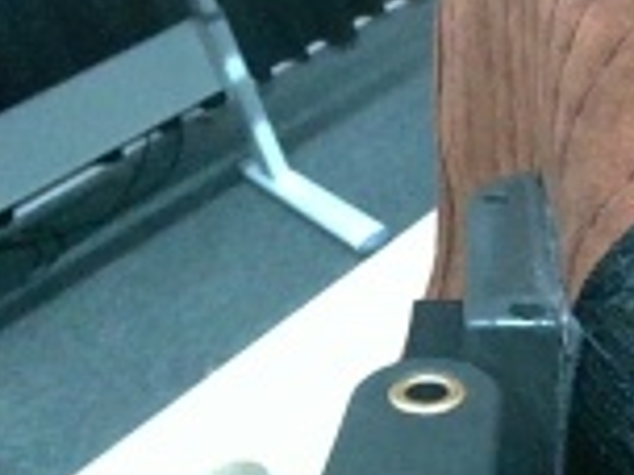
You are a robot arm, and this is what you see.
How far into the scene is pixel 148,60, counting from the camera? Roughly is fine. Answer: The depth is 172 centimetres.
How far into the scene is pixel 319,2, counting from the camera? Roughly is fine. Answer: The depth is 234 centimetres.
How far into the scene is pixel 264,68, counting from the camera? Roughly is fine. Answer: The depth is 233 centimetres.
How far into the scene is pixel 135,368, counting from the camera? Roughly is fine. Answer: The depth is 160 centimetres.
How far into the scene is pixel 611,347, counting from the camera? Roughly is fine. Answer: The depth is 8 centimetres.
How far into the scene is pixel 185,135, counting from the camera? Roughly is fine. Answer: The depth is 225 centimetres.
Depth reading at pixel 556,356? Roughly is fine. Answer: Maybe 8 centimetres.
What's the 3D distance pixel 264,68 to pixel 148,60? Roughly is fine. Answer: Straight line: 65 centimetres.
